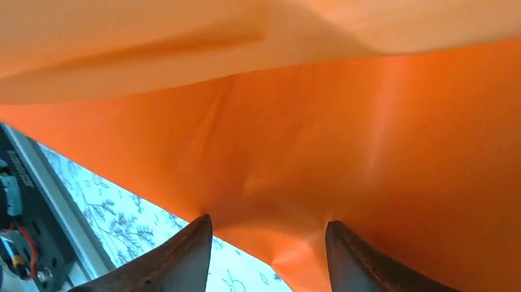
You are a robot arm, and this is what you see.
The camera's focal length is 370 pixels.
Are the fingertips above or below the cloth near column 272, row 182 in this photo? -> Below
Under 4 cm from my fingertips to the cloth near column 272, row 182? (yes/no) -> Yes
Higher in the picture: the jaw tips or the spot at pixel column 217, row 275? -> The jaw tips
